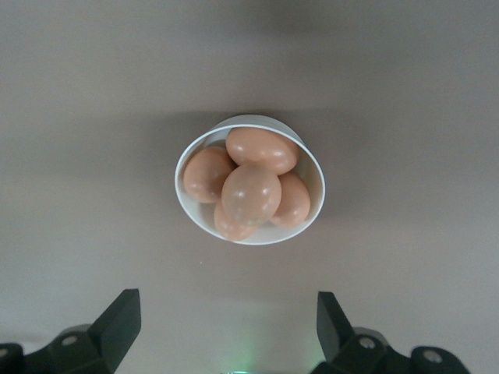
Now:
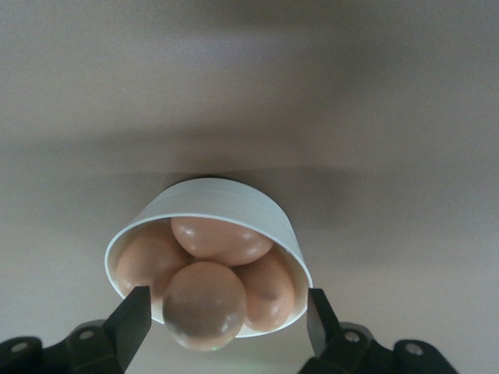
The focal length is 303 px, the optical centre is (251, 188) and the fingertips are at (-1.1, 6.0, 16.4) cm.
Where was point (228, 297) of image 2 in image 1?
[269, 186]
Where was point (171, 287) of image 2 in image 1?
[228, 179]
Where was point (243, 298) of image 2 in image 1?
[279, 190]
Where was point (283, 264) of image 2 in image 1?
[303, 182]
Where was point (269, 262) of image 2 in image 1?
[293, 178]
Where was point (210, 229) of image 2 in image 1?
[257, 139]
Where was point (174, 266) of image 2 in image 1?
[226, 173]
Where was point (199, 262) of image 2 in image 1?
[247, 164]
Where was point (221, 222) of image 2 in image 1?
[266, 132]
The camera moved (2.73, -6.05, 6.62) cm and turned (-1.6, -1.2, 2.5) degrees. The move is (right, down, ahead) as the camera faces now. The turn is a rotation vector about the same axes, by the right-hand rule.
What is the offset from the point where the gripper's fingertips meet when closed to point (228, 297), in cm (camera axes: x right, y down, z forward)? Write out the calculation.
Same point in image 1: (269, 186)
Lens distortion: small
With the camera's turn undone = (269, 186) rotated by (1.6, 1.2, -2.5) degrees = (275, 177)
Shift in y = 177 − 297 = -120 px
Pixels from centre = 177 − 188 = -11 px
Depth = (focal length × move down − pixels from centre × move ahead) ÷ shift = (303 × (-6.05) − (-11) × 6.62) ÷ (-120) = (-1833.15 − (-72.82)) ÷ (-120) = -1760.33 ÷ (-120) = 14.7 cm
Right of the camera = (x − centre x) × depth ÷ focal length = (228 − 251) × 14.7 ÷ 303 = -1.1 cm
Down from the camera = (y − centre y) × depth ÷ focal length = (297 − 188) × 14.7 ÷ 303 = 5.3 cm
Offset = (right, down, depth) − fingertips = (-1.1, 5.3, 14.7) − (-1.1, 6.0, 16.4) = (0.0, -0.7, -1.7) cm
Between the fingers? yes
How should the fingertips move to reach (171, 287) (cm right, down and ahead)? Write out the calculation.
Same point in image 1: (228, 179)
Lens distortion: small
With the camera's turn undone = (228, 179) rotated by (1.6, 1.2, -2.5) degrees = (234, 171)
Shift in y = 171 − 287 = -116 px
Pixels from centre = 171 − 188 = -17 px
Depth = (focal length × move down − pixels from centre × move ahead) ÷ shift = (303 × (-6.05) − (-17) × 6.62) ÷ (-116) = (-1833.15 − (-112.54)) ÷ (-116) = -1720.61 ÷ (-116) = 14.8 cm
Right of the camera = (x − centre x) × depth ÷ focal length = (171 − 251) × 14.8 ÷ 303 = -3.9 cm
Down from the camera = (y − centre y) × depth ÷ focal length = (287 − 188) × 14.8 ÷ 303 = 4.8 cm
Offset = (right, down, depth) − fingertips = (-3.9, 4.8, 14.8) − (-1.1, 6.0, 16.4) = (-2.8, -1.2, -1.6) cm
Between the fingers? maybe
